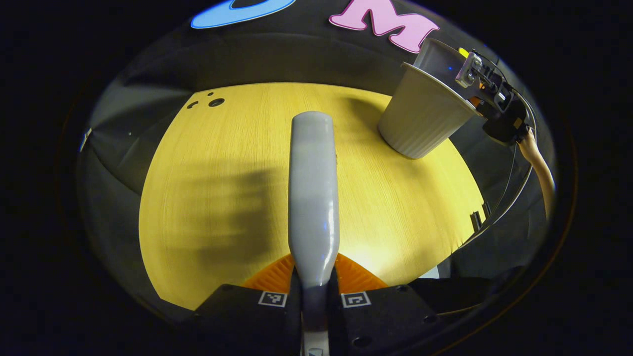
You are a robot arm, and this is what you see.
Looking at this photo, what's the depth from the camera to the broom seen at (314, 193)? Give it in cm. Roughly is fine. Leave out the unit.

11

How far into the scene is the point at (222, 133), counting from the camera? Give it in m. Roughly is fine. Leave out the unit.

0.31

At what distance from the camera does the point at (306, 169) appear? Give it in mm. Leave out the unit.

117

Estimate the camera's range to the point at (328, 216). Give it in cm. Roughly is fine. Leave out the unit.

11

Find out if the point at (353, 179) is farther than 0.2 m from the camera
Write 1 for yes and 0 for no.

1

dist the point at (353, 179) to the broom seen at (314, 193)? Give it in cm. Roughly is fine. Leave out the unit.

21

